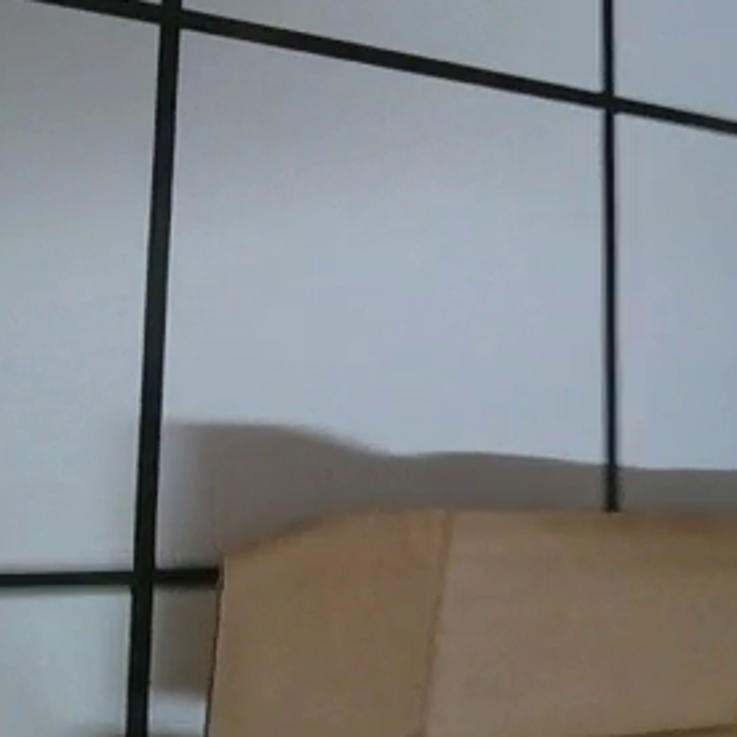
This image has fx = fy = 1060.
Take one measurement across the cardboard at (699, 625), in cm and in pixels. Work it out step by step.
Actual span ≈ 4.6 cm
Edge pixels: (686, 516), (712, 728)
Span in the image = √((712 − 686)² + (728 − 516)²) = 214 px
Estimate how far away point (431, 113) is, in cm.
21.4
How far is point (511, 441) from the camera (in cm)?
21.4
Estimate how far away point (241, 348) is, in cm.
19.1
